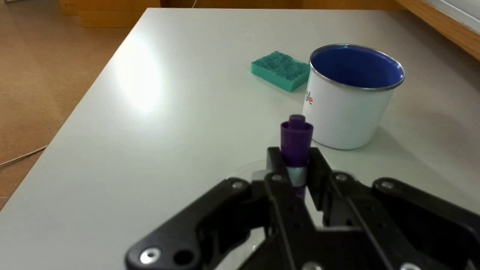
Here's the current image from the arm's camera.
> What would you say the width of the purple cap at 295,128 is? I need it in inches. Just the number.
0.7
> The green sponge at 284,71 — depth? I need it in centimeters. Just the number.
43.3
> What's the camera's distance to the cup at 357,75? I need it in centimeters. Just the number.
35.5
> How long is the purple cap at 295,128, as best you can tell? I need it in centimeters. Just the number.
3.0
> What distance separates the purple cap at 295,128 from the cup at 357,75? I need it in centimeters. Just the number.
24.3
